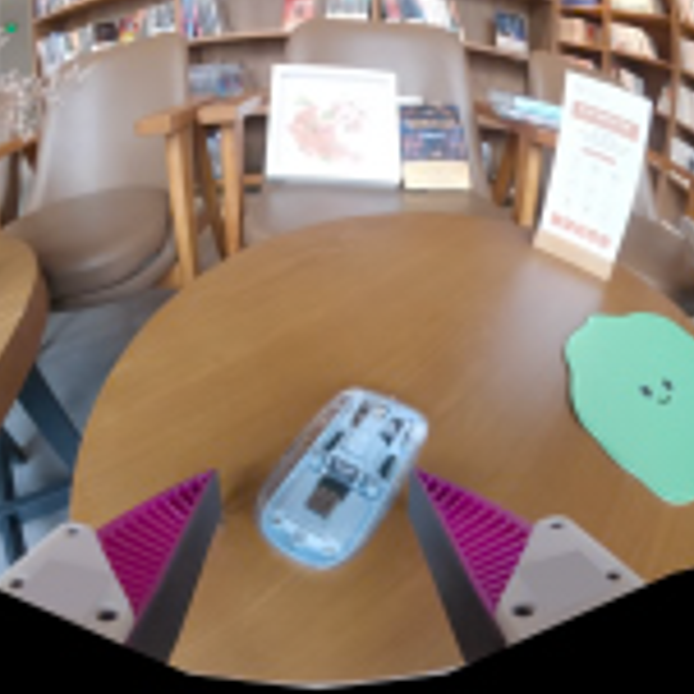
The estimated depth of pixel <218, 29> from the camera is 130.8 cm.
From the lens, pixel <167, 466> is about 21.0 cm away.
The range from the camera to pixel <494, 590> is 7.8 cm.
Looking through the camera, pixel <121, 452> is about 21.3 cm away.
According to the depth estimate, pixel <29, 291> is 32.5 cm from the camera.
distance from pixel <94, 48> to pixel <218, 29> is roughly 65.8 cm
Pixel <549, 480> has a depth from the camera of 21.4 cm.
